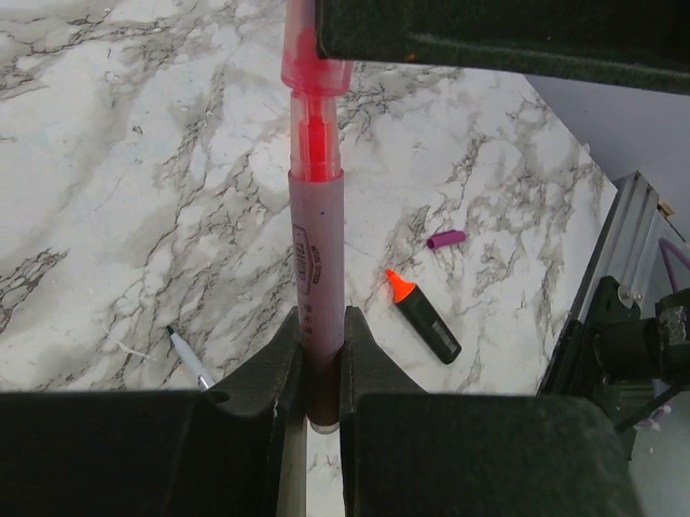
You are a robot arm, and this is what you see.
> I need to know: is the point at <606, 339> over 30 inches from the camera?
no
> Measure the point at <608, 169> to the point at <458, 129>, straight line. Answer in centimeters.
about 32.3 centimeters
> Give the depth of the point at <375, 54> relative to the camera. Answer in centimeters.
about 6.2 centimeters
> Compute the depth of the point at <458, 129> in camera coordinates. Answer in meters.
about 0.475 meters
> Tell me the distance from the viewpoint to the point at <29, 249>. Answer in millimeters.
about 256 millimeters
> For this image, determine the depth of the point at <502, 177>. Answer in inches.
about 19.3 inches
